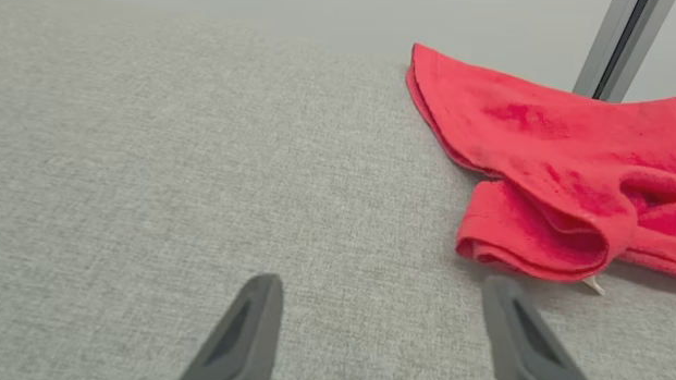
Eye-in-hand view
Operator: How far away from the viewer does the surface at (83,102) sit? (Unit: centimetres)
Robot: 27.5 cm.
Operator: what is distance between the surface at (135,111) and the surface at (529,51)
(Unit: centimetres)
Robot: 53.3 cm.
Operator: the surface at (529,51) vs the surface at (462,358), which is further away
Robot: The surface at (529,51).
